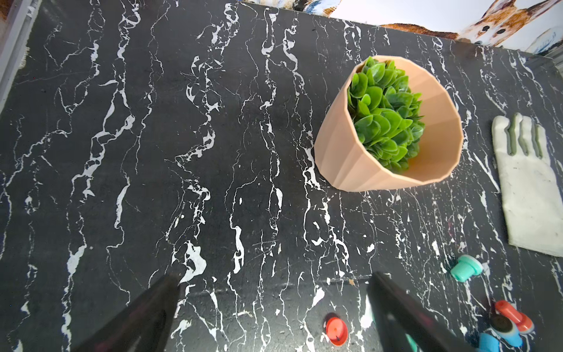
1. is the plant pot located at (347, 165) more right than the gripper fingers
Yes
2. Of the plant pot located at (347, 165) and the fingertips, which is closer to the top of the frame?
The plant pot located at (347, 165)
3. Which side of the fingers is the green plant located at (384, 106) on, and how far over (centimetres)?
right by 10.3
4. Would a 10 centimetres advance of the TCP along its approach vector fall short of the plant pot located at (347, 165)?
Yes
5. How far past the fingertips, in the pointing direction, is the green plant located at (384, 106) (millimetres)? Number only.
130
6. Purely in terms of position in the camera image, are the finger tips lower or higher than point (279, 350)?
Higher
